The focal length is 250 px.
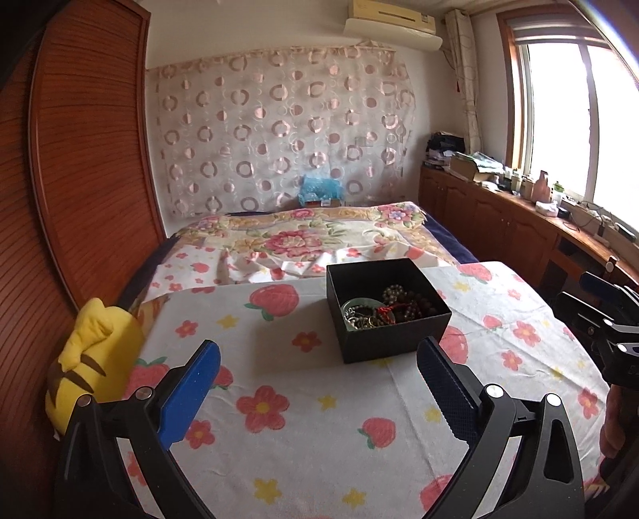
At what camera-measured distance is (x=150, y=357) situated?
262 mm

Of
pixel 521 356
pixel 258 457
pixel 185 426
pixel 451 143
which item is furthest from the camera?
pixel 451 143

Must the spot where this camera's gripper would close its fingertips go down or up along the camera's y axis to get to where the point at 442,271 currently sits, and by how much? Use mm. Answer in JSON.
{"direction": "up", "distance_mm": 35}

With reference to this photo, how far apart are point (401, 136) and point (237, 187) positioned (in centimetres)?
152.7

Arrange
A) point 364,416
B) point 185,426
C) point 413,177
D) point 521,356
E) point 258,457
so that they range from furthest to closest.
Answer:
point 413,177
point 521,356
point 364,416
point 258,457
point 185,426

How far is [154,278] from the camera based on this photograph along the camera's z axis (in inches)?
29.33

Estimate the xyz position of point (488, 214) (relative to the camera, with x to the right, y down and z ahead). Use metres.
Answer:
(1.140, -0.388, 1.341)

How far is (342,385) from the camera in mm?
244

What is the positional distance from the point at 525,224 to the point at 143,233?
204.2 cm

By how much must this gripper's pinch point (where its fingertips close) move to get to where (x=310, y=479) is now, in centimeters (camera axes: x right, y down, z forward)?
(-0.7, 14.5, 2.6)

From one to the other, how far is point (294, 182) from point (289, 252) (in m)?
1.183

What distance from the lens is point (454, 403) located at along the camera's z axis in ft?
0.220

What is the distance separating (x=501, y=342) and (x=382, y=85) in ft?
7.191

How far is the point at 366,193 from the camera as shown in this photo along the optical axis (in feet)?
6.974

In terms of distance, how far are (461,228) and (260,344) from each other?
6.057 ft

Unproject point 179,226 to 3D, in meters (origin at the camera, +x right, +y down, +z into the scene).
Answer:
(-1.322, -0.430, 2.025)

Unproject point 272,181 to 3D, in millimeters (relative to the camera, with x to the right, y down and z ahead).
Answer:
(-396, -771, 1987)

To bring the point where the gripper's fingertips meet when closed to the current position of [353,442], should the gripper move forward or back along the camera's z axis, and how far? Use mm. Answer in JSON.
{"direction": "forward", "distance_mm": 57}

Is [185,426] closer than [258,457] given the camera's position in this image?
Yes

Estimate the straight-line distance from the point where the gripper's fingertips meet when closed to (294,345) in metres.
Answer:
0.175

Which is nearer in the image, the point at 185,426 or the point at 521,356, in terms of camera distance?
the point at 185,426

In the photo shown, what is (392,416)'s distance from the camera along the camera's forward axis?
0.680 feet

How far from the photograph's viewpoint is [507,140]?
1307mm

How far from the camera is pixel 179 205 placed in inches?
75.80

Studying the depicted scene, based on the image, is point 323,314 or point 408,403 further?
point 323,314

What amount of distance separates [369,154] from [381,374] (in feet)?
6.822

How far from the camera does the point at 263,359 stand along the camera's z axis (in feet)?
0.900
